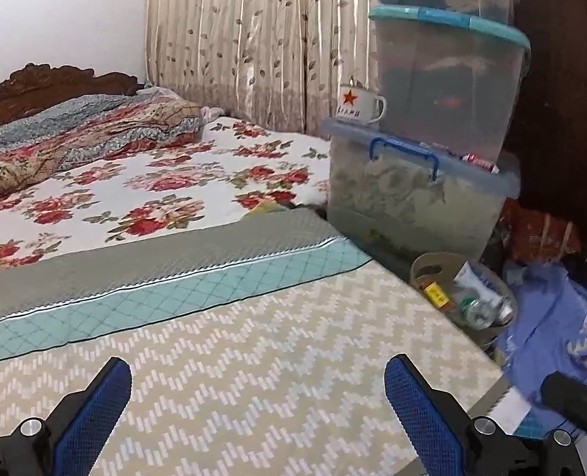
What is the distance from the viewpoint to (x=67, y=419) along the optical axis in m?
0.059

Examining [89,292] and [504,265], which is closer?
[89,292]

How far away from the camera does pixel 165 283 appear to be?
0.417m

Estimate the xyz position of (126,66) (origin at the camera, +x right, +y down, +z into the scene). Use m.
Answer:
(-1.245, -1.398, 1.976)

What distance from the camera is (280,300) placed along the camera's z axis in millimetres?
412

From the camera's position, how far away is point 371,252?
76.5 cm

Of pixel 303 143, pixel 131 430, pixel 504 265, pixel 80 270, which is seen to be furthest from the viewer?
pixel 303 143

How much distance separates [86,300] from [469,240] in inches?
27.67

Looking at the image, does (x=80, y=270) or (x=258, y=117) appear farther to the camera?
(x=258, y=117)

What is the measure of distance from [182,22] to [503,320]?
2.299 m

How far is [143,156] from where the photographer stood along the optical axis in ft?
4.275

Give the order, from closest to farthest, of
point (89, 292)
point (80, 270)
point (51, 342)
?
1. point (51, 342)
2. point (89, 292)
3. point (80, 270)

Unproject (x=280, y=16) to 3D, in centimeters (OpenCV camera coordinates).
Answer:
(-3.2, -111.6, 131.3)

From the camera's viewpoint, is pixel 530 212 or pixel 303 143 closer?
pixel 530 212

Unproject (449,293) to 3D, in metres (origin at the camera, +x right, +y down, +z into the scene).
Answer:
(0.251, 0.082, 0.457)

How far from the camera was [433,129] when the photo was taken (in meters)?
0.625

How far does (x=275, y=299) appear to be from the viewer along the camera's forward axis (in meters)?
0.413

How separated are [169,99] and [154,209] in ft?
4.065

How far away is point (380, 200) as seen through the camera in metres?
0.695

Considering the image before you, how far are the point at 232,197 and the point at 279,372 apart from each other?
651mm

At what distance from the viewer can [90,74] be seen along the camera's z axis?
1753mm

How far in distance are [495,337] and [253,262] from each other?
16.75 inches

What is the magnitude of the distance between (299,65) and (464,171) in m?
1.130
